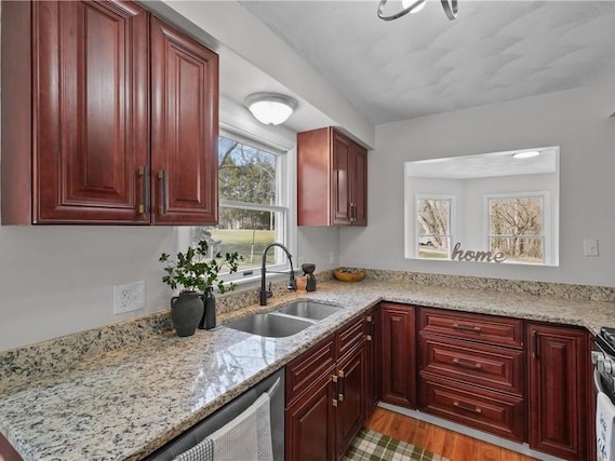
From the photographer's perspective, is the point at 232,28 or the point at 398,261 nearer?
the point at 232,28

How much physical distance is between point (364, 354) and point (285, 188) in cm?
139

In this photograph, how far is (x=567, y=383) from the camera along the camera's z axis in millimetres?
1746

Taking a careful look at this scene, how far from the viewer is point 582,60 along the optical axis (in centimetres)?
185

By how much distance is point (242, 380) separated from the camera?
3.39 feet

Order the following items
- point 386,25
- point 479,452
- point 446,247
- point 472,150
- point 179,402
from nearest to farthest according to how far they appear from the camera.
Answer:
point 179,402 < point 386,25 < point 479,452 < point 472,150 < point 446,247

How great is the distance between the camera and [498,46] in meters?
1.71

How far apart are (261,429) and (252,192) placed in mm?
1520

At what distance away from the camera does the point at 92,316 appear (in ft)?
4.05

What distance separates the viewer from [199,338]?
4.67ft

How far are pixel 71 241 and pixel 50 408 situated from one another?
58 centimetres

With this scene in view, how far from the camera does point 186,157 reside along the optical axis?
1.26 metres

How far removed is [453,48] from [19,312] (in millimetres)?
2345

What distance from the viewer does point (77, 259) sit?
1.20 metres

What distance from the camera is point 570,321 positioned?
5.63ft

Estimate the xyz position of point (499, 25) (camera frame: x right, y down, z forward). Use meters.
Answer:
(0.99, -1.05, 1.54)

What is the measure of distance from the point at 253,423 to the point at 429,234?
360 cm

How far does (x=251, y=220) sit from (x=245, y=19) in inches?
47.3

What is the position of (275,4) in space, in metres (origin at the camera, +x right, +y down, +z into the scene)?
(-0.15, -1.08, 1.45)

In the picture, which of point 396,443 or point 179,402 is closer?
point 179,402

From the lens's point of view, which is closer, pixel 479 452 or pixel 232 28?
pixel 232 28

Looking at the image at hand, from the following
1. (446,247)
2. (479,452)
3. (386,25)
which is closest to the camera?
(386,25)

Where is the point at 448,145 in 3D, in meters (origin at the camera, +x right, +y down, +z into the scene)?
(1.26, -0.77, 2.70)
